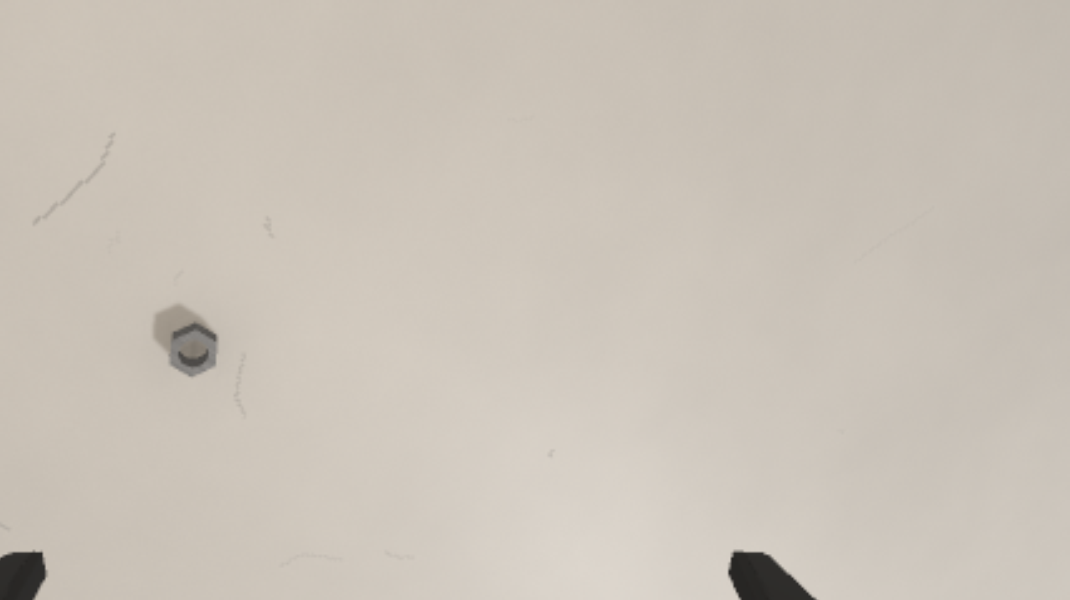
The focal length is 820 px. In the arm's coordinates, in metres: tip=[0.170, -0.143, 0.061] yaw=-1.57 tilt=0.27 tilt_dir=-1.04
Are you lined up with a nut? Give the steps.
Nut: pixel (197, 362)
Spot straight below the gripper: (311, 339)
Gap right in the image ~ -0.026 m
Gap up in the image ~ -0.002 m
Image right, in the arm's axes = (cos(yaw), sin(yaw)) = (cos(-1.57), sin(-1.57)) = (0.001, -1.000)
Image up, in the arm's axes = (-sin(yaw), cos(yaw)) = (1.000, 0.001)
Move = gap right * image right + gap up * image up = -0.026 * (0.001, -1.000) + (-0.002) * (1.000, 0.001) = (-0.002, 0.026) m
Goal = tip + move = (0.170, -0.143) + (-0.002, 0.026) = (0.168, -0.117) m
Distance to move = sqrt((-0.002)**2 + 0.026**2) = 0.026 m
Lined up (within 0.02 m)? 0.026 >= 0.02, so no
